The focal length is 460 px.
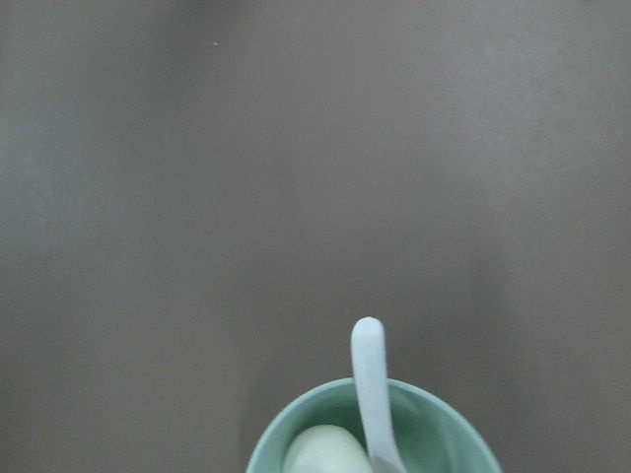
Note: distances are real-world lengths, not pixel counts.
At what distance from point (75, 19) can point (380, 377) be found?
17.42 inches

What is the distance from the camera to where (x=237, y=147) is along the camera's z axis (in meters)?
0.357

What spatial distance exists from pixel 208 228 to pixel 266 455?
16.8cm

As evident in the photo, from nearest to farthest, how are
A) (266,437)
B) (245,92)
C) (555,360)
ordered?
(266,437), (555,360), (245,92)

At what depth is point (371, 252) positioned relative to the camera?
307 mm

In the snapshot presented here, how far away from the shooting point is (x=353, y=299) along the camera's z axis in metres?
0.302

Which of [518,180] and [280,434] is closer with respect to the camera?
[280,434]

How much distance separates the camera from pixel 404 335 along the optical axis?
288 millimetres

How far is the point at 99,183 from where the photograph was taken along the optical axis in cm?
38.0

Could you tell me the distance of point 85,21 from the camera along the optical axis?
43.8cm

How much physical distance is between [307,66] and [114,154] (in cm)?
17.7

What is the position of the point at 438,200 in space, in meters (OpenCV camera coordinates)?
(0.081, -0.023, 0.306)

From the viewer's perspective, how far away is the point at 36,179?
398 mm

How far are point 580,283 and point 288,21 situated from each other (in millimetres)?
294

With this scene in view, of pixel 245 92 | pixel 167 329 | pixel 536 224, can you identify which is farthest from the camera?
pixel 245 92

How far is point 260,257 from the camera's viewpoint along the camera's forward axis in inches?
12.84

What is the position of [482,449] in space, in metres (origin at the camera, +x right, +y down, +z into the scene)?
(0.082, 0.106, 0.225)

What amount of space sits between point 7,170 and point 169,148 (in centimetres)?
16.3

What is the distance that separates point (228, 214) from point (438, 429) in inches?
8.00

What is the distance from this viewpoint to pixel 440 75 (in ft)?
1.084

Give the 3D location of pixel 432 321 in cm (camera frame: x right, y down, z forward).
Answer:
(7.3, 5.5, 28.6)

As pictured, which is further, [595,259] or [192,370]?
[192,370]
